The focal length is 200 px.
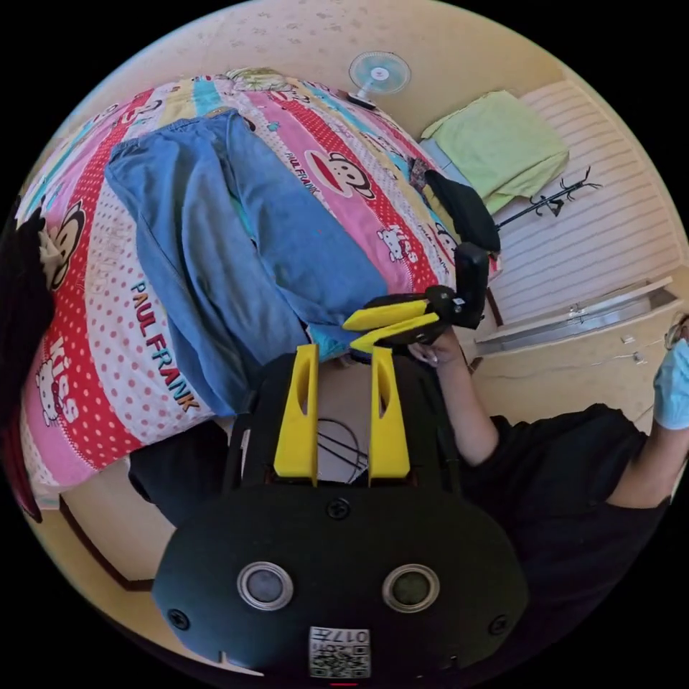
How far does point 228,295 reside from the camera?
0.648 ft

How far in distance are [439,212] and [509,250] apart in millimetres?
1707

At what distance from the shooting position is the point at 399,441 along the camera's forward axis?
0.231ft

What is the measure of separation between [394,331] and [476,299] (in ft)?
0.390

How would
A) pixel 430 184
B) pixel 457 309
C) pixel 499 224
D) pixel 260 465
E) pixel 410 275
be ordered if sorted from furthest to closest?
pixel 499 224, pixel 430 184, pixel 410 275, pixel 457 309, pixel 260 465

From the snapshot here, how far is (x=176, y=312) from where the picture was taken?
0.533 ft

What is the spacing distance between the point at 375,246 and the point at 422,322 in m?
0.208

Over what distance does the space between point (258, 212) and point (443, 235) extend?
0.544m

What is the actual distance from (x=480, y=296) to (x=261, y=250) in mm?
274

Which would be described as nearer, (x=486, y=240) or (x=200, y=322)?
(x=200, y=322)

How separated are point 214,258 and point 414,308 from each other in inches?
9.51

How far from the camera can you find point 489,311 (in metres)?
1.851

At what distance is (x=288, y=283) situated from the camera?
0.239m

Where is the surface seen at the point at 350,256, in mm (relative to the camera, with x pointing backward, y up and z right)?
(-291, 145, 5)

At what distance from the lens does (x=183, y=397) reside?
173 mm

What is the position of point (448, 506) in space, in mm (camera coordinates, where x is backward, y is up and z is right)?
(-45, -45, 30)

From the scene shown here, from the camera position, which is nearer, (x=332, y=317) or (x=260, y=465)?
(x=260, y=465)

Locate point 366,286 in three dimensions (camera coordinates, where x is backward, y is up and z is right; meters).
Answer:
(-0.293, 0.098, 0.028)

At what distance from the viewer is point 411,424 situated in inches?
3.01

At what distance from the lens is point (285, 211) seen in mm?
252

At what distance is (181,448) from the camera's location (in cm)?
18.5

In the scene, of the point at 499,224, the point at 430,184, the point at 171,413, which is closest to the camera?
the point at 171,413

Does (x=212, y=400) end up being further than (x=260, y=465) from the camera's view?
Yes
